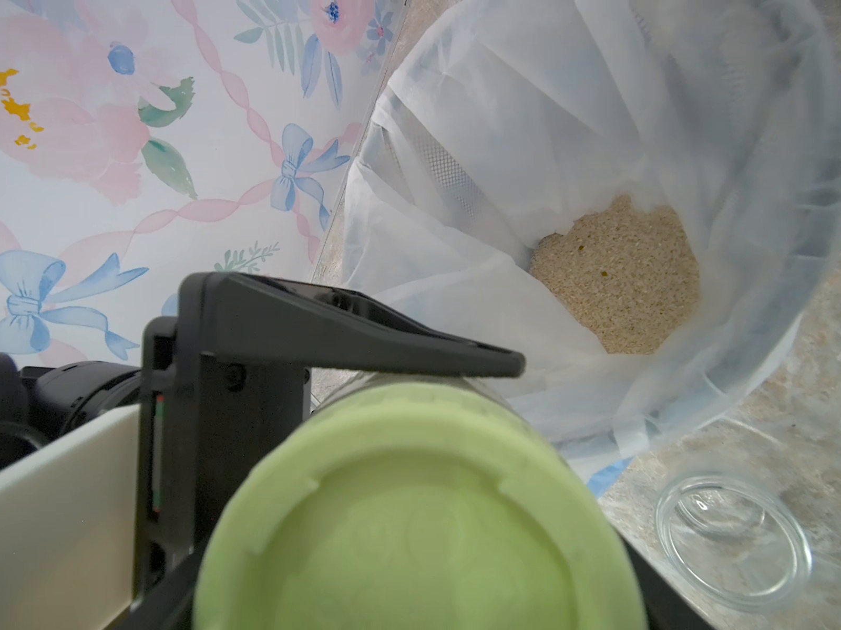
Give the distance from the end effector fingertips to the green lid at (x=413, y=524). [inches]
around 1.6 in
